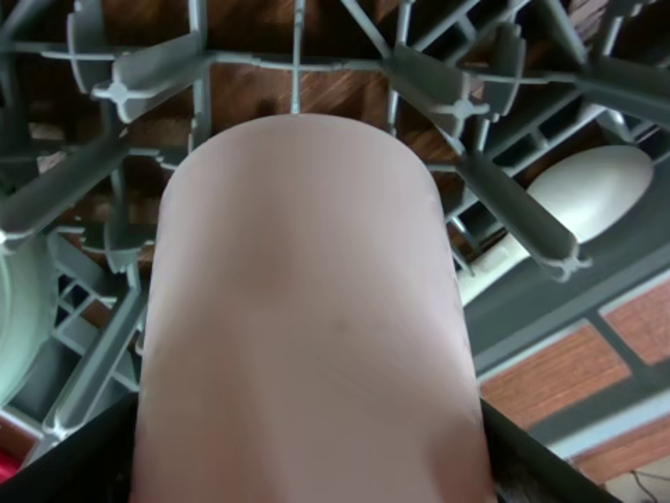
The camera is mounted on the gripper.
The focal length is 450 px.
> Check: the spot at pixel column 240, row 194 nearer than 20 cm to camera?
Yep
> Of the two, the spot at pixel column 468, row 429 and the spot at pixel column 505, row 71, which one is farther back?
spot at pixel column 505, row 71
> Distance from camera to the spot at pixel column 438, row 356: does it exceed 20 cm?
Nope
